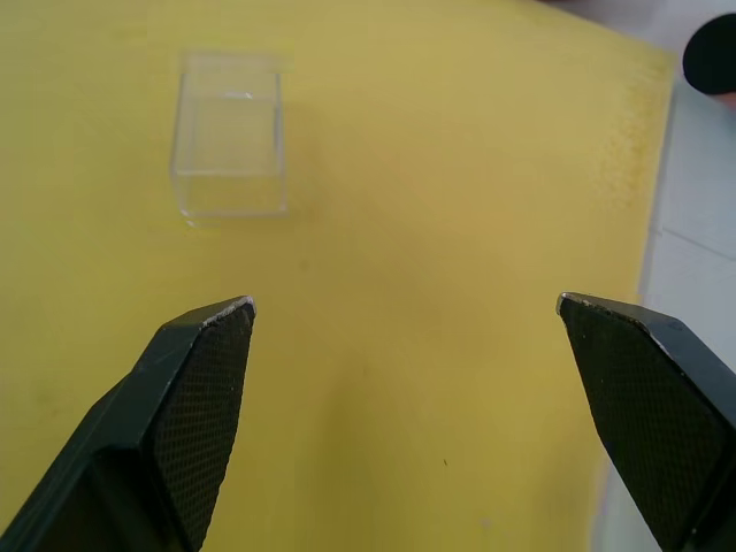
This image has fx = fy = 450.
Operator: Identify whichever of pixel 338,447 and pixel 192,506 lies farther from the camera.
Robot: pixel 338,447
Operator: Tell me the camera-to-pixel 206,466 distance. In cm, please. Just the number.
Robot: 7.0
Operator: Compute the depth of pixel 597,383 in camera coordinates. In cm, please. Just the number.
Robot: 8.7
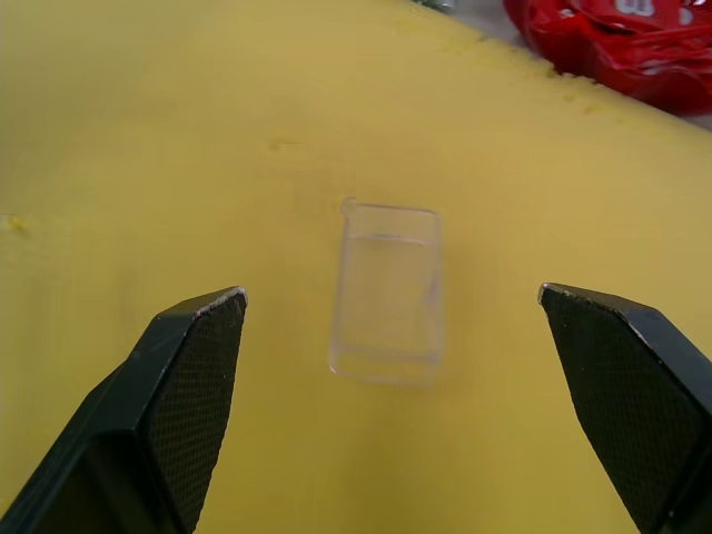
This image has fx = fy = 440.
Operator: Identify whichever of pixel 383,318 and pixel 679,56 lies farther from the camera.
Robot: pixel 679,56
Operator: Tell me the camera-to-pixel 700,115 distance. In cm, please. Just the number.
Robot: 26.7
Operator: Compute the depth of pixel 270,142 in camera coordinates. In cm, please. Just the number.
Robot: 21.4
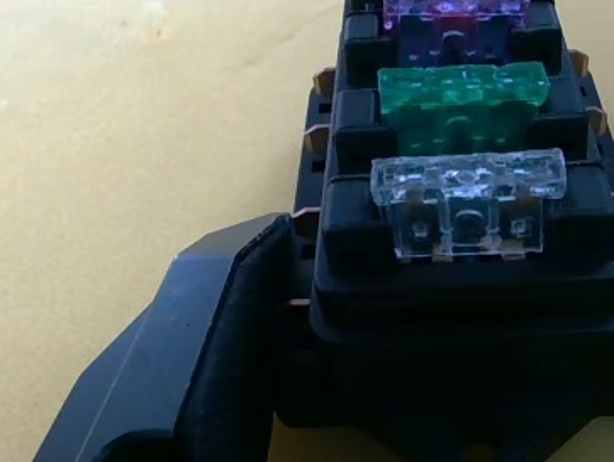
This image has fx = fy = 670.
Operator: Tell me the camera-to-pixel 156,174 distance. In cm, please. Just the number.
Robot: 13.8
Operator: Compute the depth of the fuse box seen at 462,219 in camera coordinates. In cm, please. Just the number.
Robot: 7.3
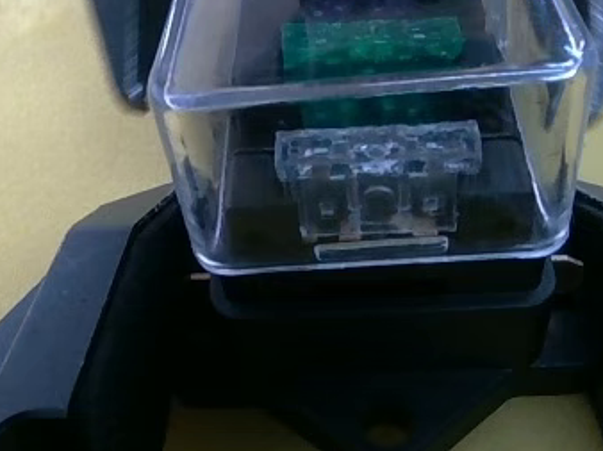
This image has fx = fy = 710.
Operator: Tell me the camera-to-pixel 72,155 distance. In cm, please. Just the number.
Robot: 12.9
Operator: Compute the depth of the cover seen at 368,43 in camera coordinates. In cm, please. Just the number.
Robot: 7.1
